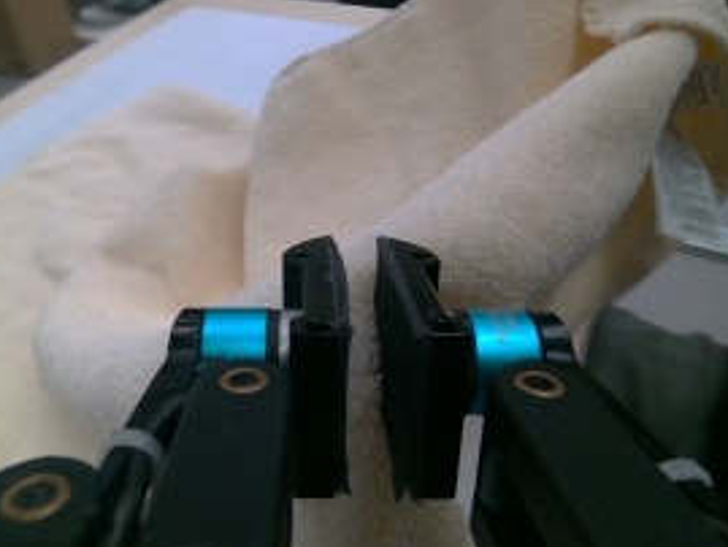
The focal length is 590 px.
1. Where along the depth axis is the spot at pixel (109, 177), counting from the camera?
17.6 in
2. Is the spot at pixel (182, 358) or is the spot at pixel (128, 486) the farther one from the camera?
the spot at pixel (182, 358)
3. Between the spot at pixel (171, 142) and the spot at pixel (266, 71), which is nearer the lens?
the spot at pixel (171, 142)
